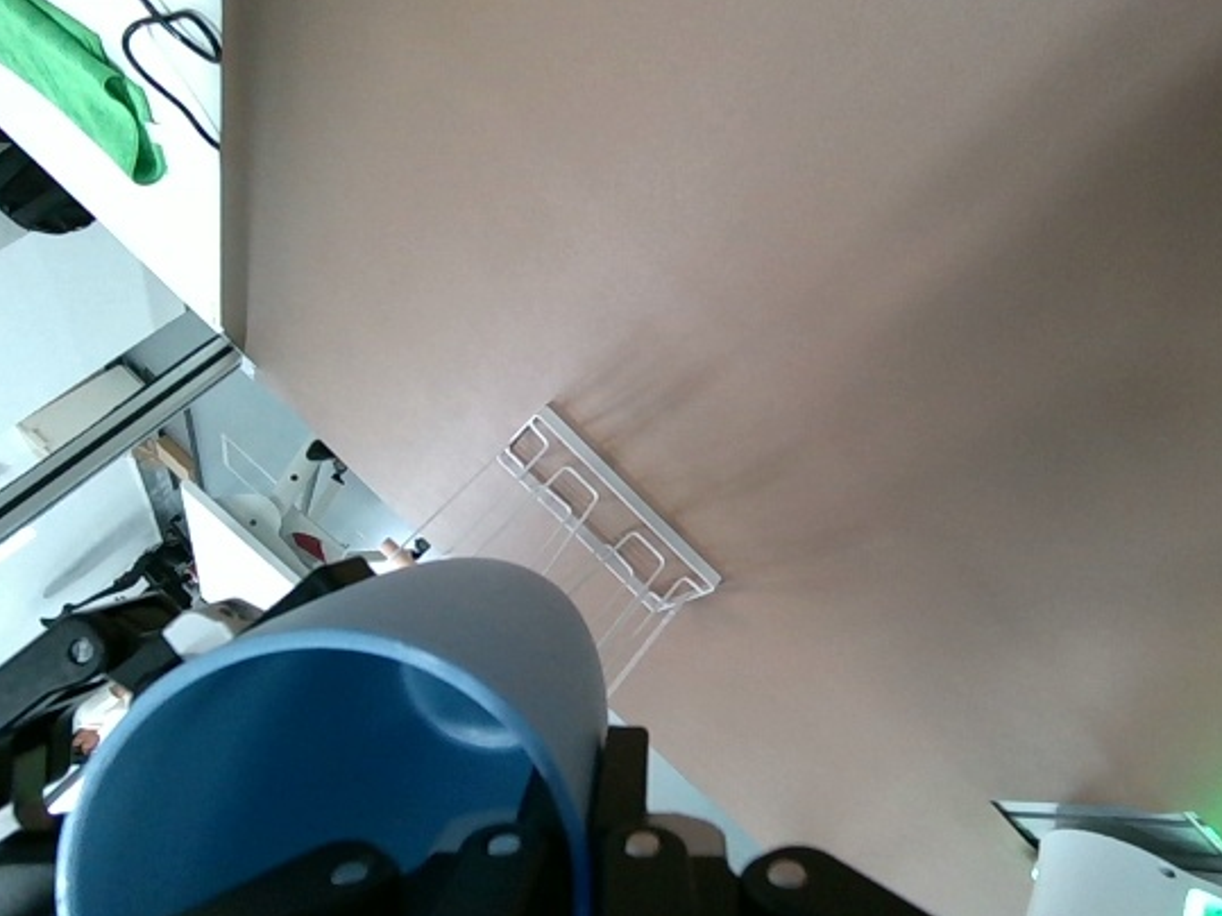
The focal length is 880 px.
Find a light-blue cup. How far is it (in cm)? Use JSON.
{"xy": [388, 715], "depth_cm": 20.2}
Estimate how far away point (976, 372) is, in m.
0.478
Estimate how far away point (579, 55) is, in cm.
49.1
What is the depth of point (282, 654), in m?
0.171
